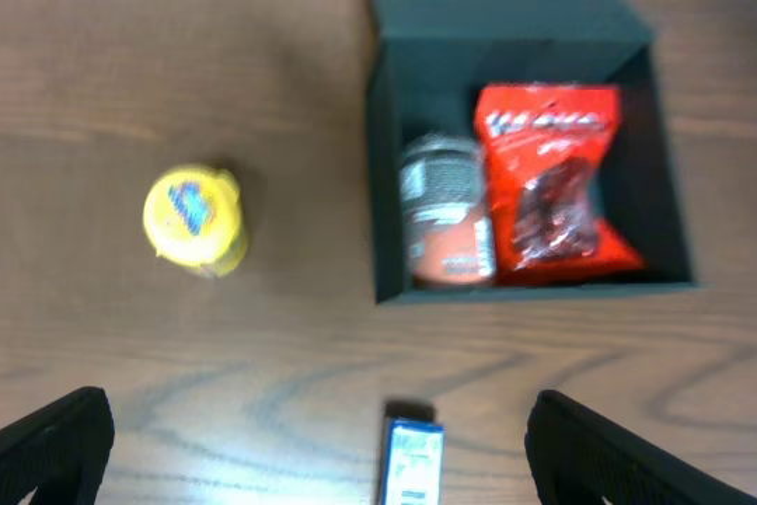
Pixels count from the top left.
Question: If this photo were mirrored left to right, would the yellow round-lidded tub at (192, 205) end up on the right half?
Answer: yes

Question: Would the red foil snack bag at (544, 125) get closer to the centre if the camera's view shifted right?
Answer: yes

Question: To approach the red foil snack bag at (544, 125), should a gripper at the image's centre head left or right in the picture?
Answer: right

